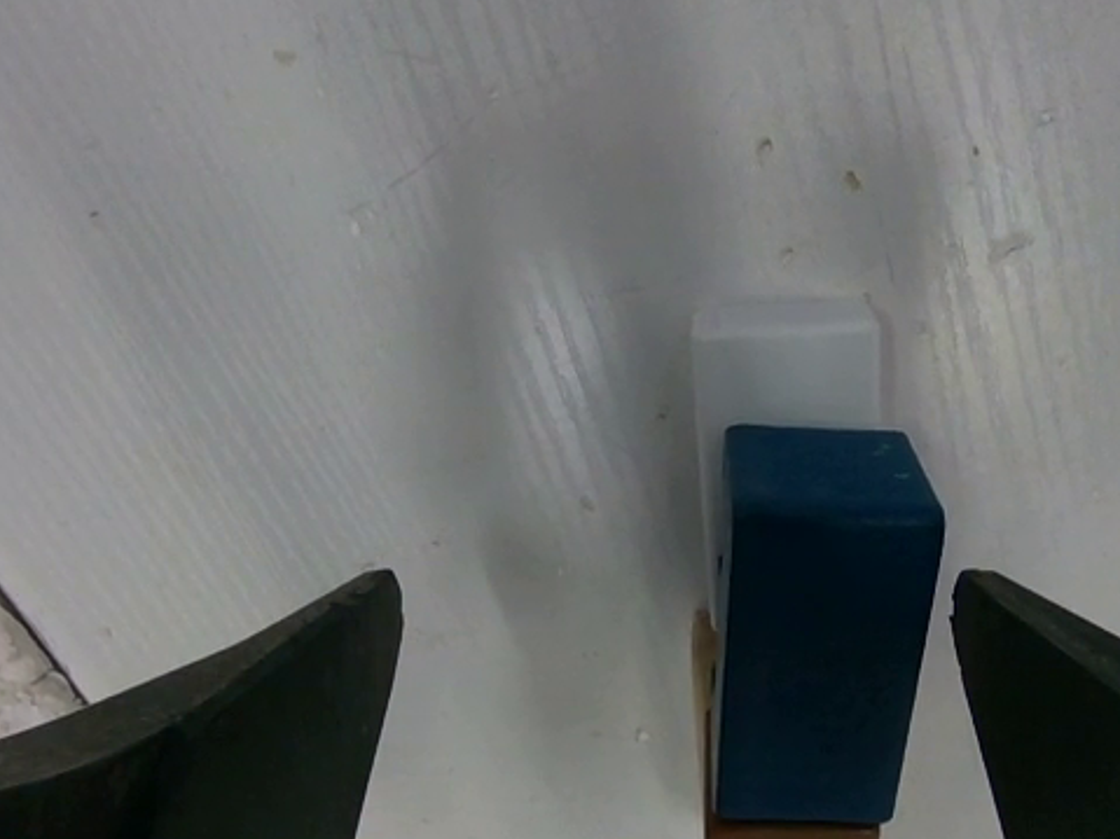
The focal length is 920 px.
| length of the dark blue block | 62 mm |
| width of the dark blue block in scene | 29 mm |
